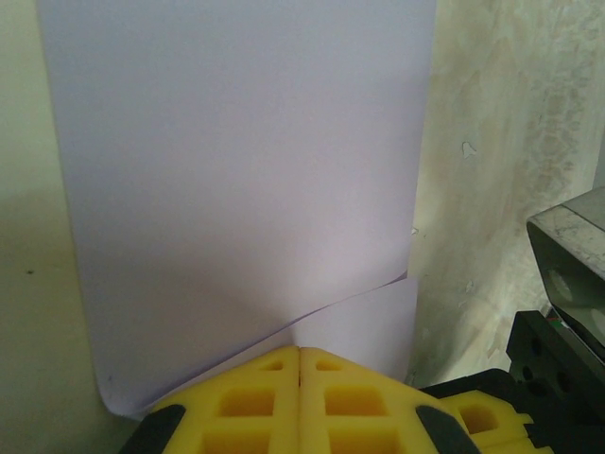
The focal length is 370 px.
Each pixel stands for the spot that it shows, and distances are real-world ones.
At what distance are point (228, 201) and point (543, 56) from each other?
223 mm

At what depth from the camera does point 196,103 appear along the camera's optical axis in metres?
0.063

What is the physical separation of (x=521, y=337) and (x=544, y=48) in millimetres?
162

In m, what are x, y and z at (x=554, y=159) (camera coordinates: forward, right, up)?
(0.279, 0.196, 0.054)

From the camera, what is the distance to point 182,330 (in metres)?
0.070

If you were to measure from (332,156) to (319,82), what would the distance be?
18mm

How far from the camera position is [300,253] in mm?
90

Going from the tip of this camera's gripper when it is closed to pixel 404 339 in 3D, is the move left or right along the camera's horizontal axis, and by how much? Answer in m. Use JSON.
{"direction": "right", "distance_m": 0.041}

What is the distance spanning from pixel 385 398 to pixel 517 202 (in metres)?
0.204

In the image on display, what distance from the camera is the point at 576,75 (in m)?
0.279

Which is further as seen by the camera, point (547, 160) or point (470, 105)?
point (547, 160)

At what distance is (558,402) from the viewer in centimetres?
12.1

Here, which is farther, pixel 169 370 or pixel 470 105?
pixel 470 105

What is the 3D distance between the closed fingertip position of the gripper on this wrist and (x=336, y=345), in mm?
19

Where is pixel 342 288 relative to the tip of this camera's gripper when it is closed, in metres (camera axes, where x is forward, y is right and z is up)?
(0.013, 0.012, 0.018)

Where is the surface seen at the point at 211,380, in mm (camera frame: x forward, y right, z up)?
(73, -17, -30)

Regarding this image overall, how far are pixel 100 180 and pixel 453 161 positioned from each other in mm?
129

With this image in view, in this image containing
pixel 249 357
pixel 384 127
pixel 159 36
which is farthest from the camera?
pixel 384 127

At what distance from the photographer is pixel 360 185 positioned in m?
0.103

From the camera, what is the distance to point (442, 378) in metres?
0.187

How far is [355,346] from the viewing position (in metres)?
0.117

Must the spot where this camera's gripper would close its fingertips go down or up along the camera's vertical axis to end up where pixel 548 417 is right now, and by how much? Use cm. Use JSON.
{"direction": "down", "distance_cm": 2.5}

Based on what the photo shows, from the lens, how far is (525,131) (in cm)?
20.9

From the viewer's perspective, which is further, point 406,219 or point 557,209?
point 406,219

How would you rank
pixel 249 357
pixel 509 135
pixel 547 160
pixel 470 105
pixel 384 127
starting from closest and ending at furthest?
pixel 249 357 < pixel 384 127 < pixel 470 105 < pixel 509 135 < pixel 547 160

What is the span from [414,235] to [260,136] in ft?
0.261

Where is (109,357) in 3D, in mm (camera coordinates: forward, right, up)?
(61, -31, -21)
